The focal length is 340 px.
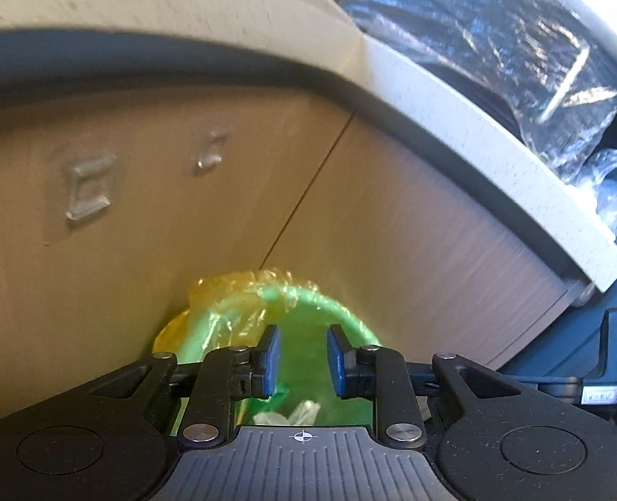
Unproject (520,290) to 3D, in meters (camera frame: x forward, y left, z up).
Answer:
(0.352, -0.252, -0.047)

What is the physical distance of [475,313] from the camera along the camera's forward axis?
1.271 ft

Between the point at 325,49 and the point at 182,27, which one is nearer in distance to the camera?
the point at 182,27

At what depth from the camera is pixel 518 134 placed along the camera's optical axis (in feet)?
1.33

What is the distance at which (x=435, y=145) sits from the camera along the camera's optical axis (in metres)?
0.32

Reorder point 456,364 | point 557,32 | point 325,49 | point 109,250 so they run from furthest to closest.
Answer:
point 557,32 → point 325,49 → point 109,250 → point 456,364

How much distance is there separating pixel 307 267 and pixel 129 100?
0.34 m

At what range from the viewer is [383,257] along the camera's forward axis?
0.40 m

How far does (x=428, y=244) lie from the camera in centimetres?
37.6

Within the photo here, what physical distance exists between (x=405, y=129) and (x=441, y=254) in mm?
147

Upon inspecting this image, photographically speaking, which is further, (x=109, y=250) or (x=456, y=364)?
(x=109, y=250)

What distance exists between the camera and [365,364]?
0.339 ft

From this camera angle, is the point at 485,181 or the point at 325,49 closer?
the point at 325,49

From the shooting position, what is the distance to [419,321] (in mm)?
420

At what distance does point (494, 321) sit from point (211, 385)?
403mm

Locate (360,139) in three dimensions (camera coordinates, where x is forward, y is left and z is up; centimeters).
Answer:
(34.9, -5.5, 11.7)

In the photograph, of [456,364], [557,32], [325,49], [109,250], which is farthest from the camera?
[557,32]

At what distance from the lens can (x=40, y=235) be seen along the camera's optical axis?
0.12 m

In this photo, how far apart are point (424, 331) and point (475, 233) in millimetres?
147

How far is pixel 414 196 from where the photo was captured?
1.177 feet

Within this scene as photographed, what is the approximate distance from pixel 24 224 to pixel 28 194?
0.047 ft

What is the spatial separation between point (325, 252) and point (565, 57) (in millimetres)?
434

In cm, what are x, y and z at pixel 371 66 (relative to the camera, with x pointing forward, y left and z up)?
(29.5, -6.1, 17.6)
